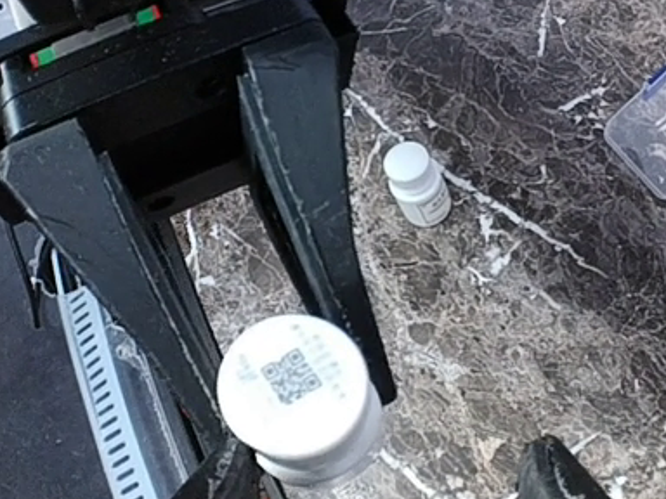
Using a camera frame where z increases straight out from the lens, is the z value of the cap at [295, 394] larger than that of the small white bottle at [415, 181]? no
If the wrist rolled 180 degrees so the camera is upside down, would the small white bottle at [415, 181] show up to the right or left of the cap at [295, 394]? left
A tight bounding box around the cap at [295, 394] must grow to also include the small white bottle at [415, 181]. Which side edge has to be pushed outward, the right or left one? right
